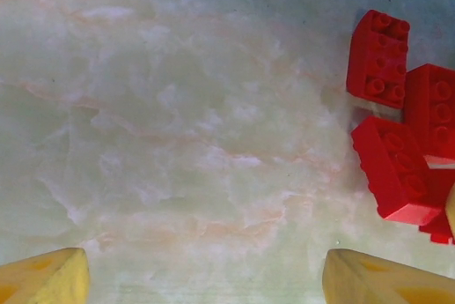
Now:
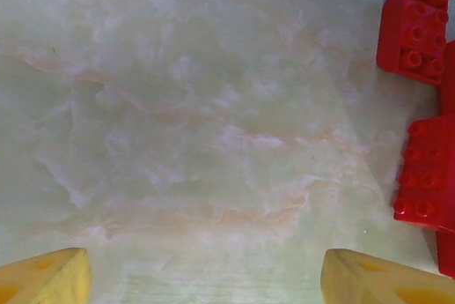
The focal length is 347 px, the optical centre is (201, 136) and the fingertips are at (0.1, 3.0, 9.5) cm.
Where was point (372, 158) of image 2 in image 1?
[343, 175]
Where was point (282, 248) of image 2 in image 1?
[261, 258]
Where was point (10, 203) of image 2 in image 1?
[12, 219]
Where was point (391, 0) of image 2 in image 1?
[358, 32]
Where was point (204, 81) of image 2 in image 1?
[189, 106]
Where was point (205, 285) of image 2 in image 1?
[190, 293]
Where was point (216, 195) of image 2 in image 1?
[200, 210]
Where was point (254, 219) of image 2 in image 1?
[235, 232]
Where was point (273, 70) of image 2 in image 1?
[252, 96]
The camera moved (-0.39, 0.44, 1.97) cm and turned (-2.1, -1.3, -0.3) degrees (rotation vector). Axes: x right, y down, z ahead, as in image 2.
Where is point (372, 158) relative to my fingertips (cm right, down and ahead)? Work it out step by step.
Same point in image 1: (343, 175)
Lens distortion: small
With the camera's turn undone = (343, 175) rotated by (2.1, 1.3, 0.3) degrees = (352, 163)
Parallax in x = 352 - 372 = -20 px
Pixels from centre = 352 - 201 = 151 px
Depth = (focal length × move right - pixels from centre × move ahead) / parallax = (347 × (-0.39) - 151 × 1.97) / (-20) = (-135.33 - 297.47) / (-20) = -432.8 / (-20) = 21.6 cm
Right of the camera = (x - centre x) × depth / focal length = (372 - 201) × 21.6 / 347 = 10.6 cm
Down from the camera = (y - centre y) × depth / focal length = (158 - 136) × 21.6 / 347 = 1.4 cm
From the fingertips = (right, down, depth) - fingertips = (10.6, 1.4, 21.6) - (0.1, 3.0, 9.5) = (10.5, -1.6, 12.1) cm
Between the fingers? no
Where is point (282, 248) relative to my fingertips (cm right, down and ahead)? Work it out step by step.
Same point in image 1: (261, 258)
Lens distortion: small
With the camera's turn undone = (261, 258) rotated by (2.1, 1.3, 0.3) degrees = (268, 245)
Parallax in x = 268 - 282 = -14 px
Pixels from centre = 268 - 201 = 67 px
Depth = (focal length × move right - pixels from centre × move ahead) / parallax = (347 × (-0.39) - 67 × 1.97) / (-14) = (-135.33 - 131.99) / (-14) = -267.32 / (-14) = 19.1 cm
Right of the camera = (x - centre x) × depth / focal length = (282 - 201) × 19.1 / 347 = 4.5 cm
Down from the camera = (y - centre y) × depth / focal length = (248 - 136) × 19.1 / 347 = 6.2 cm
From the fingertips = (right, down, depth) - fingertips = (4.5, 6.2, 19.1) - (0.1, 3.0, 9.5) = (4.4, 3.2, 9.6) cm
Between the fingers? no
